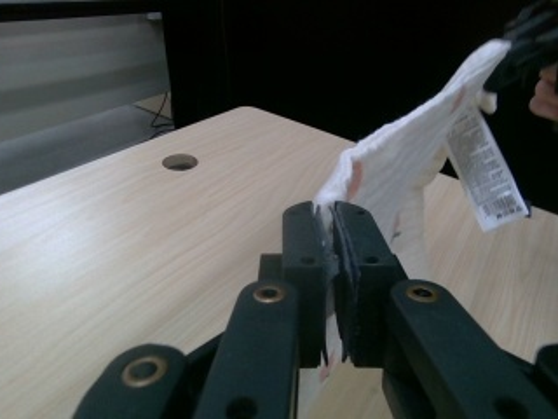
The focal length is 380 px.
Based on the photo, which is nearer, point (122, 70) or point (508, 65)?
point (508, 65)

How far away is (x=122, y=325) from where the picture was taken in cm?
31.0

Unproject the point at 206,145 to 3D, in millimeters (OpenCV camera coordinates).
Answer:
(-111, -98, 583)

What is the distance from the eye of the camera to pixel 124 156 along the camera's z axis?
533 mm

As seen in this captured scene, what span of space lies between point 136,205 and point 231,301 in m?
0.183

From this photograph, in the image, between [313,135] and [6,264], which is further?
[313,135]

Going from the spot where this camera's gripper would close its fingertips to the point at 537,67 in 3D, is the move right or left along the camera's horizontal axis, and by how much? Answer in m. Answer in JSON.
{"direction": "right", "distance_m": 0.160}

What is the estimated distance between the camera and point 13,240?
380 mm

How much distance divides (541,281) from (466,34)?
0.646m

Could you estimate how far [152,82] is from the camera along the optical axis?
5.698 feet

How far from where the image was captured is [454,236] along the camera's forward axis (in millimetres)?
451

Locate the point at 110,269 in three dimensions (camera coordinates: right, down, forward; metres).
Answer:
(-0.159, 0.057, 0.360)

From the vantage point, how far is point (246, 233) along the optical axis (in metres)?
0.421

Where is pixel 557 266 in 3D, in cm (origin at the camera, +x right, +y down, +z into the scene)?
(31.8, 6.5, 42.2)

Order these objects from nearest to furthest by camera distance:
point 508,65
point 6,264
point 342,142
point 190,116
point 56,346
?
point 508,65 < point 56,346 < point 6,264 < point 342,142 < point 190,116

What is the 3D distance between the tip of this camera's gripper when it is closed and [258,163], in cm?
44.9

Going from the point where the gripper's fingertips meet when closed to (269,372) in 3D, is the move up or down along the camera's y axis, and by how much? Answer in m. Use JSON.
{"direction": "down", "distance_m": 0.017}

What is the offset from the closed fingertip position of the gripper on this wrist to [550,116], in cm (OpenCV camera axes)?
(21.8, -8.6, 20.2)

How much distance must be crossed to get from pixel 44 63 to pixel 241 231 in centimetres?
132.3

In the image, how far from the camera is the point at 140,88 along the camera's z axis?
1.696 m

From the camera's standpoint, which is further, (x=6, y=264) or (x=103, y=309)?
(x=6, y=264)

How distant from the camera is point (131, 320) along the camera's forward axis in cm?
31.5

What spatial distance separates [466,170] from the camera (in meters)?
0.261

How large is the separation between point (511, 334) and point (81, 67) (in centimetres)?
161.3

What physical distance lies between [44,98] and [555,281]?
159.5 centimetres

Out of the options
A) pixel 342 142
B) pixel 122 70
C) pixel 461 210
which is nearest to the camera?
pixel 461 210

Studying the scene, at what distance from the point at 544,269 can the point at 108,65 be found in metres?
1.626
